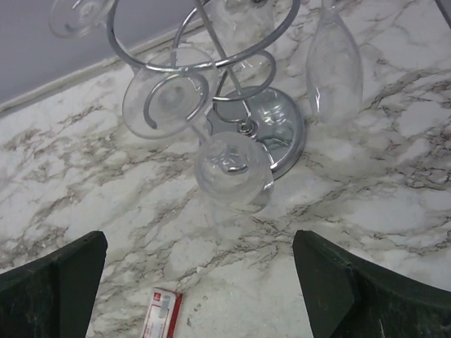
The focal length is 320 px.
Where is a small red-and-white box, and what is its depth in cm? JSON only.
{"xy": [166, 301], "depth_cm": 40.2}
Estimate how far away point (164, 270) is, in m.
0.432
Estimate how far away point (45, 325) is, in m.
0.094
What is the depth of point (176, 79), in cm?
20.9
